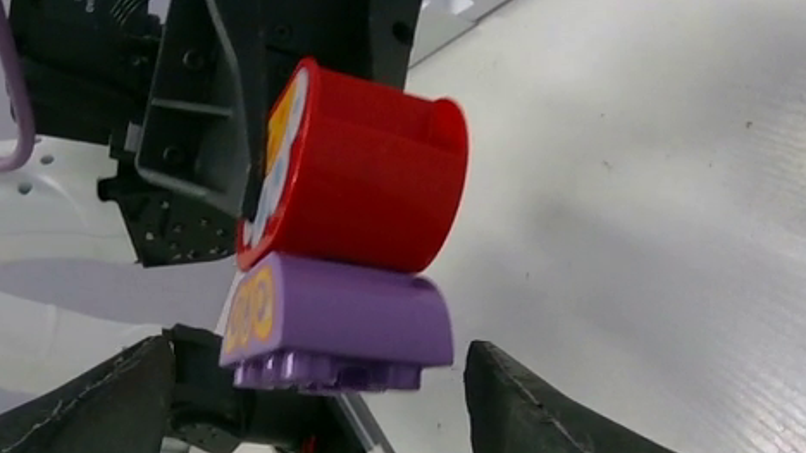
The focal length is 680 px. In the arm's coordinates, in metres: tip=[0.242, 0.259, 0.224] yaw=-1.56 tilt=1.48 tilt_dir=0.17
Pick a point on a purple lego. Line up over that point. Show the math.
Purple lego: at (314, 324)
Where the gripper would land: (316, 352)
Gap right in the picture ≈ 0.031 m
Gap up in the picture ≈ -0.009 m (measured in the arm's xy plane; from this camera angle, the point appears above the landing spot)
Picture right, in the arm's axes = (cos(yaw), sin(yaw)) = (cos(-1.56), sin(-1.56)) = (0.011, -1.000)
Picture up, in the arm's axes = (-sin(yaw), cos(yaw)) = (1.000, 0.011)
Move = gap right × picture right + gap up × picture up = 0.031 × (0.011, -1.000) + (-0.009) × (1.000, 0.011) = (-0.009, -0.031) m
Goal = tip + move = (0.242, 0.259) + (-0.009, -0.031) = (0.233, 0.228) m
Length of the move = √((-0.009)² + (-0.031)²) = 0.032 m
Lined up before moving (within 0.02 m)? 0.032 ≥ 0.02, so no
